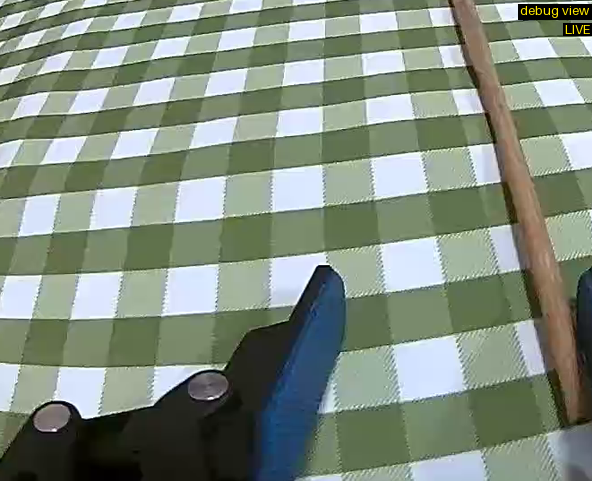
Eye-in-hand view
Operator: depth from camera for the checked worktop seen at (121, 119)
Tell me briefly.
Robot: Approximately 19.2 cm.
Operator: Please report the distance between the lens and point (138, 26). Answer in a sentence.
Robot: I'd say 23.4 cm.
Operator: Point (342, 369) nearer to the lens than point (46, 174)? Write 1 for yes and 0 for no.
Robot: 1
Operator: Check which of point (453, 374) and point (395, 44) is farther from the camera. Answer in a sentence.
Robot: Point (395, 44) lies farther out.
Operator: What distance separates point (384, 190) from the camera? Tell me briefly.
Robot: 15.2 cm.
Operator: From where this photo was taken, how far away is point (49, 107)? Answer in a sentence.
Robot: That's 20.4 cm.
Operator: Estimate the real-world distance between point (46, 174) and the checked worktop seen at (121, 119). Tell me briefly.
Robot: ~3.5 cm
